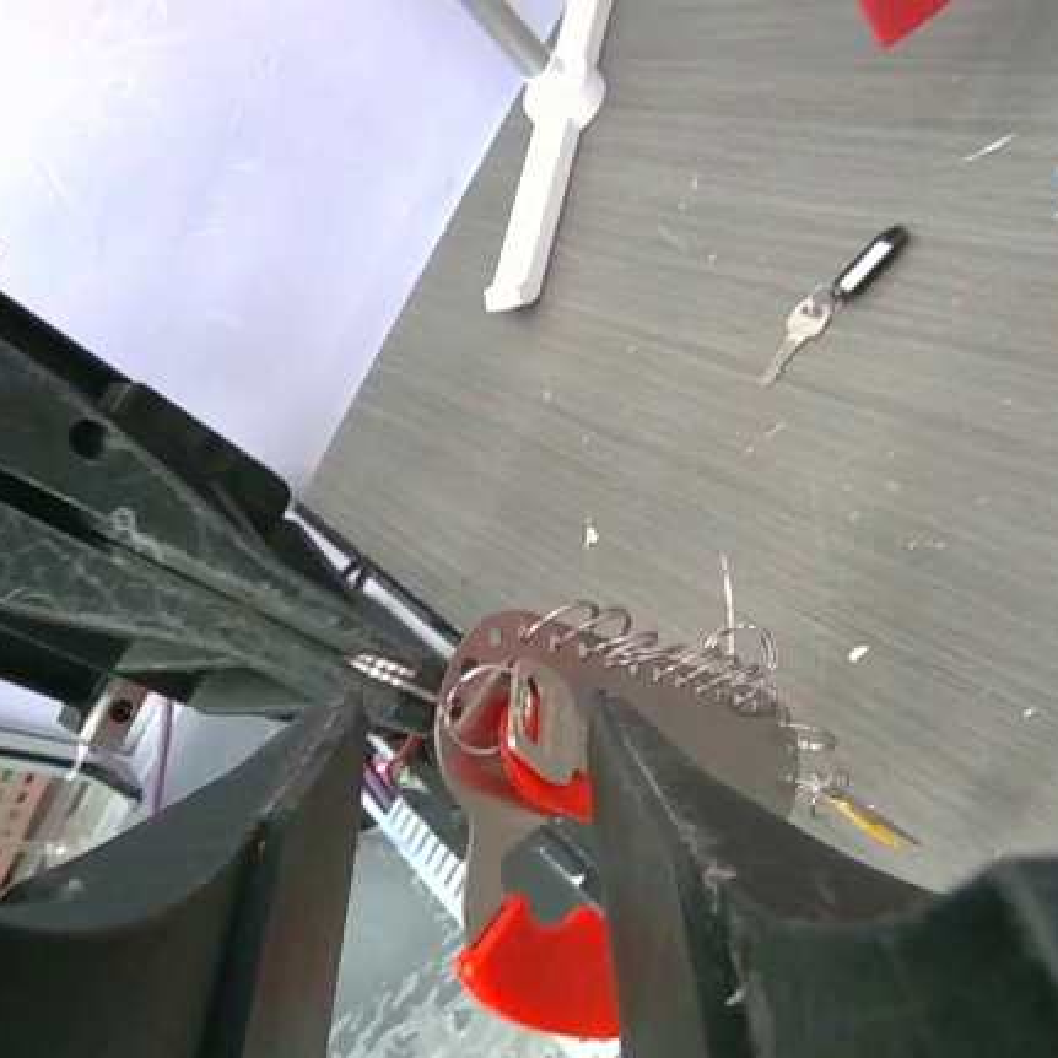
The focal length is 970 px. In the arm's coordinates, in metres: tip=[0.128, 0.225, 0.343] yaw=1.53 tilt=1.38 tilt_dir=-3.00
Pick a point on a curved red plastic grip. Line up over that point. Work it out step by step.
Curved red plastic grip: pixel (541, 975)
Spot straight below the gripper: (1050, 912)
Offset right in the picture ≈ -0.034 m
Offset up in the picture ≈ -0.033 m
Picture right, in the arm's axes = (cos(yaw), sin(yaw)) = (cos(1.53), sin(1.53)) = (0.041, 0.999)
Picture up, in the arm's axes = (-sin(yaw), cos(yaw)) = (-0.999, 0.041)
Move = offset right × picture right + offset up × picture up = -0.034 × (0.041, 0.999) + (-0.033) × (-0.999, 0.041) = (0.032, -0.035) m
New position = tip + move = (0.128, 0.225) + (0.032, -0.035) = (0.160, 0.190) m
Distance to move = √(0.032² + (-0.035)²) = 0.047 m
Lined up before the move (within 0.02 m)? 0.047 ≥ 0.02, so no
